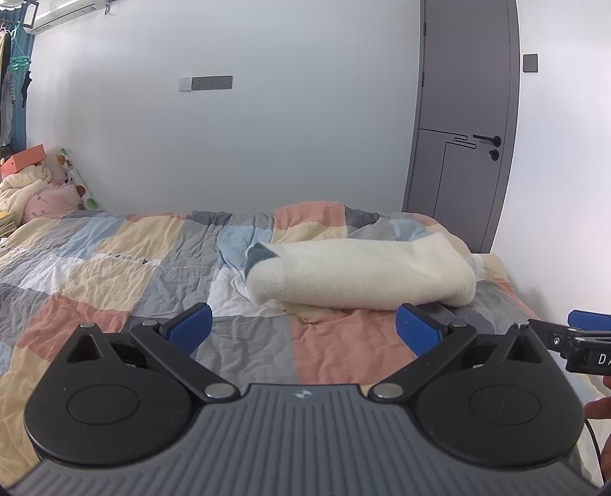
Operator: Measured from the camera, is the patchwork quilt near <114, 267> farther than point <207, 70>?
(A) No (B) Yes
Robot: A
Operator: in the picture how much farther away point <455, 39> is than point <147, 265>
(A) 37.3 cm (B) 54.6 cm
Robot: B
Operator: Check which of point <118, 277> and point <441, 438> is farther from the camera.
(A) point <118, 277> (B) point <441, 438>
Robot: A
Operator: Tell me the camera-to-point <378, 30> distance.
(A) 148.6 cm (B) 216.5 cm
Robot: A
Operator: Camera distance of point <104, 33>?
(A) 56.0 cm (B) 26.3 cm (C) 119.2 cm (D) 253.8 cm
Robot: C
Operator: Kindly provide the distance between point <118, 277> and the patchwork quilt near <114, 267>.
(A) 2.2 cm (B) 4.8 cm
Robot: B
